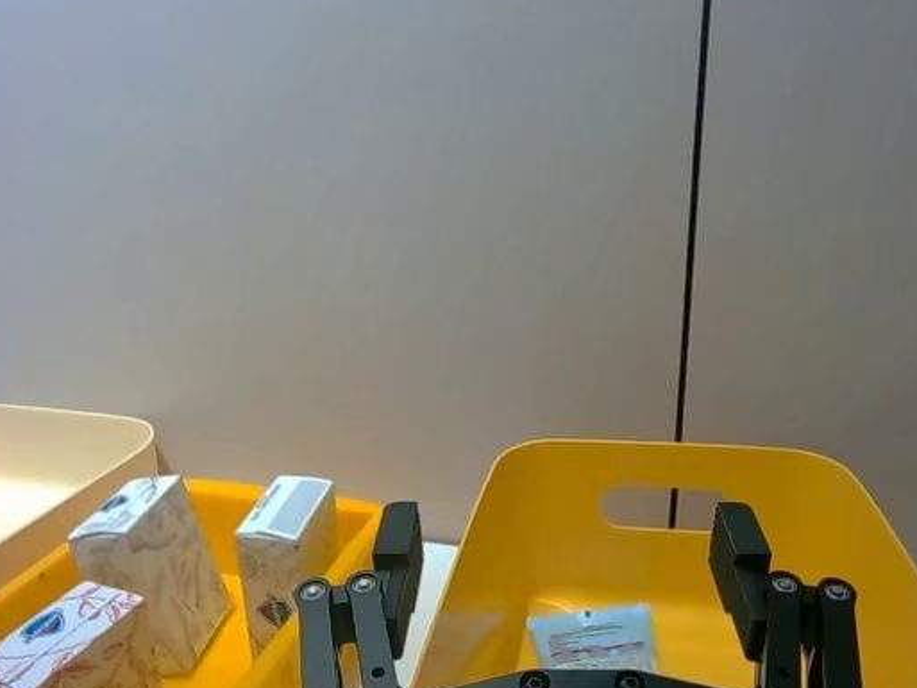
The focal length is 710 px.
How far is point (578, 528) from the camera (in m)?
0.44
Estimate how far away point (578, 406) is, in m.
0.47
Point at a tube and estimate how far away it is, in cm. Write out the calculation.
Pixel: (594, 638)
Edge pixels: (535, 647), (652, 637)
Size in the image = sqrt((652 - 535)^2 + (647 - 637)^2) = 117 px
Actual size ≈ 7.3 cm
Distance from the camera = focal length * actual size / size in the image = 710 * 7.3 / 117 = 44.3 cm
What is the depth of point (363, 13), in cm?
40.1
